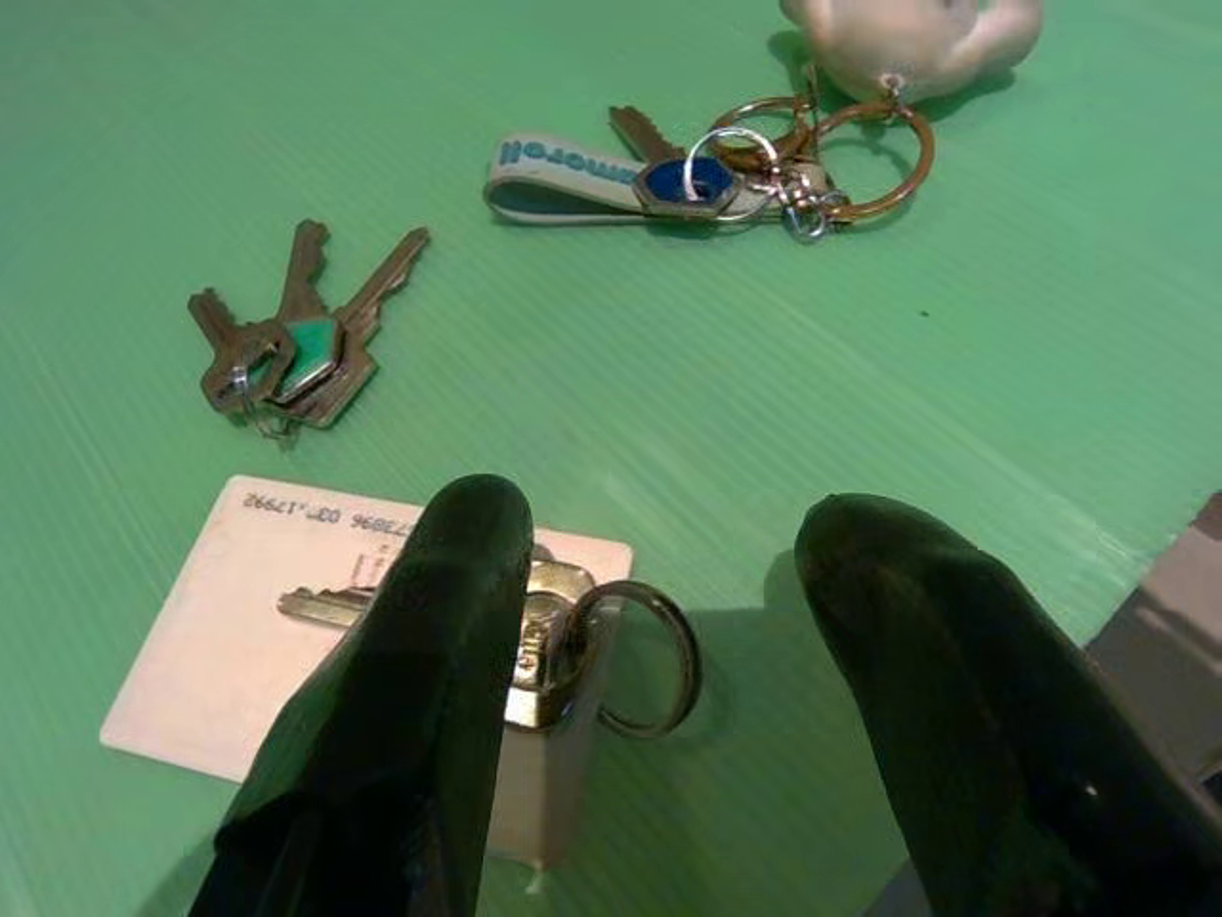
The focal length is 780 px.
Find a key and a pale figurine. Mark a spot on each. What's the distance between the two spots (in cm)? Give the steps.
Key: at (552, 640), depth ≈ 11.7 cm
Pale figurine: at (915, 29), depth ≈ 15.2 cm
Gap across the image ≈ 13.2 cm
Depth gap = 15.2 - 11.7 = 3.5 cm
Straight-line distance = √(gap across the image² + depth gap²) = √(13.2² + 3.5²) = 13.7 cm
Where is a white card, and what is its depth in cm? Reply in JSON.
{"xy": [230, 610], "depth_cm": 13.6}
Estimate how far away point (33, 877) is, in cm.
12.1
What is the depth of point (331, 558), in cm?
13.7
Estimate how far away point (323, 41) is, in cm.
21.6
